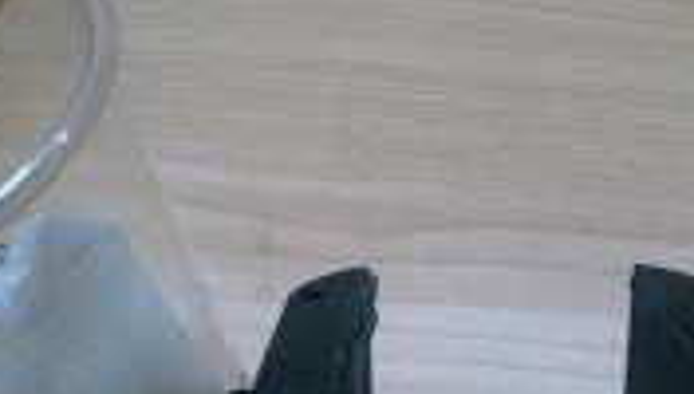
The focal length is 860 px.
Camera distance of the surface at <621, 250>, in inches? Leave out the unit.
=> 7.5
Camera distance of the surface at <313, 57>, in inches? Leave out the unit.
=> 10.0
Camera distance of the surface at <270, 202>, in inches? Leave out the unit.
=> 8.7
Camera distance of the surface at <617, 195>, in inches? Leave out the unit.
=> 7.9
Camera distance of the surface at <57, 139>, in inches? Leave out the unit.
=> 4.0
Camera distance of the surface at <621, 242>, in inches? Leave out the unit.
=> 7.6
